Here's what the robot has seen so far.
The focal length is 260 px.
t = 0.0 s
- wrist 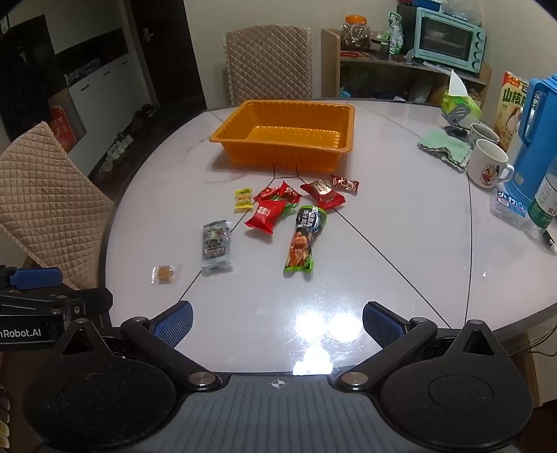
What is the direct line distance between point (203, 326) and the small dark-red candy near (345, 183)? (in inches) 13.0
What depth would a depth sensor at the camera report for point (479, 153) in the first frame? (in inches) 15.6
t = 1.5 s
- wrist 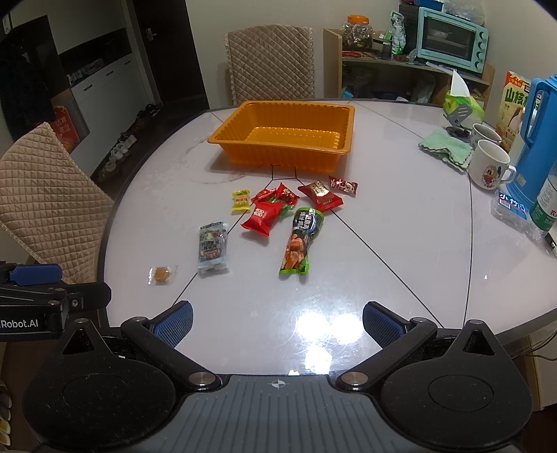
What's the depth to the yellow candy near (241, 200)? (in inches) 17.4
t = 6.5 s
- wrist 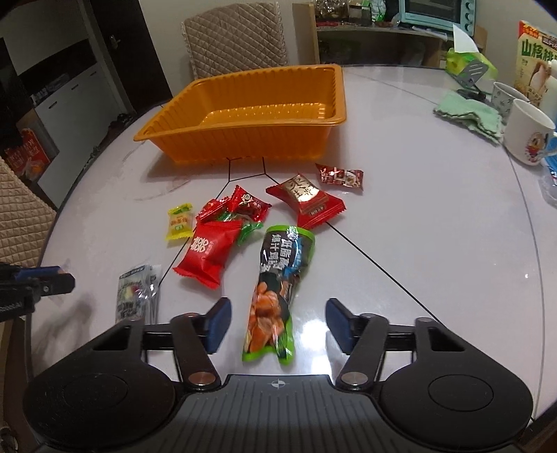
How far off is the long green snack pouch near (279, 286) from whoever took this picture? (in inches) 7.5
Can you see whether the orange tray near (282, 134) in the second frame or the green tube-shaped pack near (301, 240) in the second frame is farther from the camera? orange tray
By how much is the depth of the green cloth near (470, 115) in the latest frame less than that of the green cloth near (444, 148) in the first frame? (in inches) 6.9
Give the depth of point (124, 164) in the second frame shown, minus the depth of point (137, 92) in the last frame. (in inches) -14.9
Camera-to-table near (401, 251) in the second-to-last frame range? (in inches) 14.3
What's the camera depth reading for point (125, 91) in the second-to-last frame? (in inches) 85.5
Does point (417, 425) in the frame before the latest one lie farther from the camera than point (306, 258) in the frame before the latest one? No
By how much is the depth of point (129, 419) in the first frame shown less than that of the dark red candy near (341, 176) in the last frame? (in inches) 9.0
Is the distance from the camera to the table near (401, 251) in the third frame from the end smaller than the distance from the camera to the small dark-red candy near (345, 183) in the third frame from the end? Yes
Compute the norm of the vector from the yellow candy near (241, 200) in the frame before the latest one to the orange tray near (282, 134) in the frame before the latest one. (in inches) 9.8
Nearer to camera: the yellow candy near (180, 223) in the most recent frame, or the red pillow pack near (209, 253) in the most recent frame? red pillow pack
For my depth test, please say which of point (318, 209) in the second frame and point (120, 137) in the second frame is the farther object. point (120, 137) in the second frame
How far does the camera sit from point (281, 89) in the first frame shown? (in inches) 47.2
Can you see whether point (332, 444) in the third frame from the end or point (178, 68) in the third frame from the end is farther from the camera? point (178, 68) in the third frame from the end
